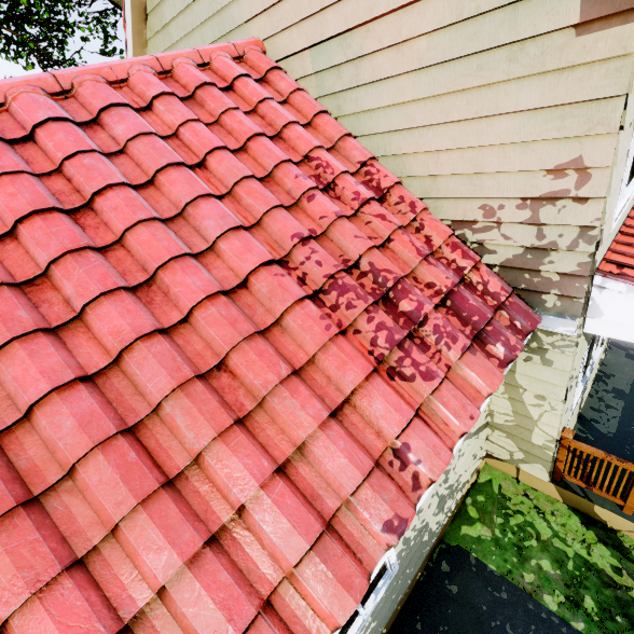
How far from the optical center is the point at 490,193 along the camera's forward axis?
3.52 meters

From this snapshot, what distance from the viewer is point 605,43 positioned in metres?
2.45

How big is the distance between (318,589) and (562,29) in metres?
4.19

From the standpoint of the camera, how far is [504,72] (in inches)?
115

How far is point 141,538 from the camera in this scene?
6.26 feet

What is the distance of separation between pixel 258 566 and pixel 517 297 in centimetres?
352

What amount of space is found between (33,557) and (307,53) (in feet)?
16.7

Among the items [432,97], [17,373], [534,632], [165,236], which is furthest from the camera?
[534,632]

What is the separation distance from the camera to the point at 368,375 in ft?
9.18

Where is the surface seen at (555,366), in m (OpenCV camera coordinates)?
(2.78, 0.57, 4.05)

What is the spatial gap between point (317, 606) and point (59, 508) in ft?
5.23

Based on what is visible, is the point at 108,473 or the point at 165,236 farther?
the point at 165,236

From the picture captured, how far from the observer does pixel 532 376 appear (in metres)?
4.37

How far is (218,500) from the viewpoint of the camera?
215 centimetres

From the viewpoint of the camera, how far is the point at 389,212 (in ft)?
12.2

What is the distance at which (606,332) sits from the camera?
3548mm

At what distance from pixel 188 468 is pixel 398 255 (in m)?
2.70

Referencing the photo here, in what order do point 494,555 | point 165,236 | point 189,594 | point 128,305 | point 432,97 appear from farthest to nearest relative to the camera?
1. point 494,555
2. point 432,97
3. point 165,236
4. point 128,305
5. point 189,594

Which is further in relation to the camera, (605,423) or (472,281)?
(605,423)

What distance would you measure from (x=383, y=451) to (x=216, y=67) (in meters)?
4.45

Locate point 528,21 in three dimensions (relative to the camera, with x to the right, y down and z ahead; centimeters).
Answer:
(161, -226, 265)

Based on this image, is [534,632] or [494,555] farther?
[494,555]

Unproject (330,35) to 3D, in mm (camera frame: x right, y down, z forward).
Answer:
(144, -3044, 3739)
